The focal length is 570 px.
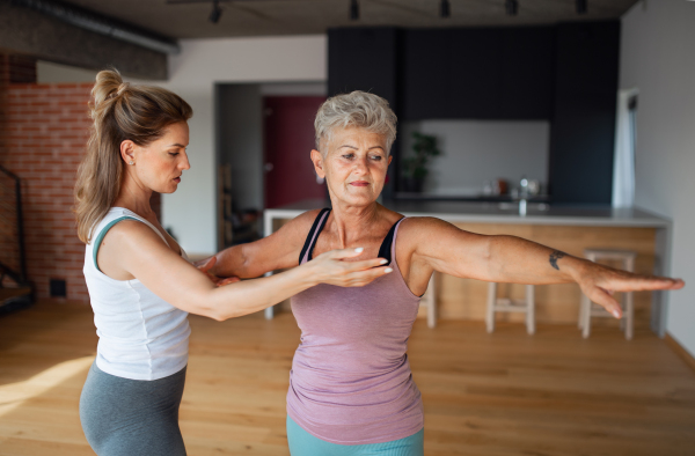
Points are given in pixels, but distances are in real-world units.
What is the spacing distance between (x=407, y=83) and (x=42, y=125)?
415 centimetres

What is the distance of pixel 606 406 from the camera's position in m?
3.26

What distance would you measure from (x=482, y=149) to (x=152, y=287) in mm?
7095

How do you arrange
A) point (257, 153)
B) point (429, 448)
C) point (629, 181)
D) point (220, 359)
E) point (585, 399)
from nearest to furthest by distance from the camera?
point (429, 448), point (585, 399), point (220, 359), point (629, 181), point (257, 153)

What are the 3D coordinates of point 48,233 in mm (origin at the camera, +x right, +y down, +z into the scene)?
(-2950, 51, 5570)

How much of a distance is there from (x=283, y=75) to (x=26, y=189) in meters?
3.55

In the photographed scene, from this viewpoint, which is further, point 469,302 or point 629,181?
point 629,181

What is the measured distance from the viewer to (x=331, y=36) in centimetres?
705

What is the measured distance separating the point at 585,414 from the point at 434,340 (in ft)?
4.92

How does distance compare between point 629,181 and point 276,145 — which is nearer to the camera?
point 629,181

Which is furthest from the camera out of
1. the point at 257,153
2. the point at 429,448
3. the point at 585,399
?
the point at 257,153

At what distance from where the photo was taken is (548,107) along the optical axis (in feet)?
22.5

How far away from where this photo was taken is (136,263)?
1.20m

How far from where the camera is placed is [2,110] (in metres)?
5.56

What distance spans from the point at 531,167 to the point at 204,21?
461cm

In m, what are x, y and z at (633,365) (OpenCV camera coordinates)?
(2.00, 0.96, 3.96)

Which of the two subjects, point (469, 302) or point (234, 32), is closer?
point (469, 302)

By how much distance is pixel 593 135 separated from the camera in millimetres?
6672

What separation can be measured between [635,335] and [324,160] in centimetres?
424

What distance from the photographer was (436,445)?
2.83 meters

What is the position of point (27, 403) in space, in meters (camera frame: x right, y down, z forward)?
(-1.87, 1.03, 3.31)

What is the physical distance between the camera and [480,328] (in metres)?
4.89

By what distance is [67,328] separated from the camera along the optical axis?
15.7 ft
